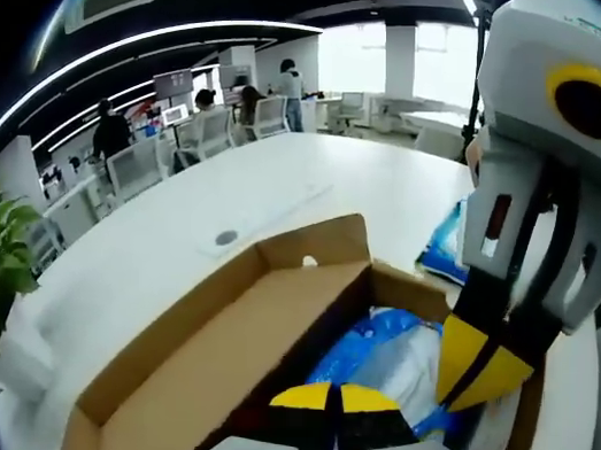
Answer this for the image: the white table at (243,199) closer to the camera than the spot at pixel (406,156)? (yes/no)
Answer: yes
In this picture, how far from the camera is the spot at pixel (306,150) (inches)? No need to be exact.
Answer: roughly 31 inches
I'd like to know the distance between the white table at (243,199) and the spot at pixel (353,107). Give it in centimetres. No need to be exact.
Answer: roughly 436 centimetres
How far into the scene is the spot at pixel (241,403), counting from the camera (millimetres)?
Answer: roughly 99 millimetres
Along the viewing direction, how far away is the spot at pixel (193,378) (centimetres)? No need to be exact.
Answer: roughly 14 centimetres
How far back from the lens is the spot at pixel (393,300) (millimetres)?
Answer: roughly 169 millimetres
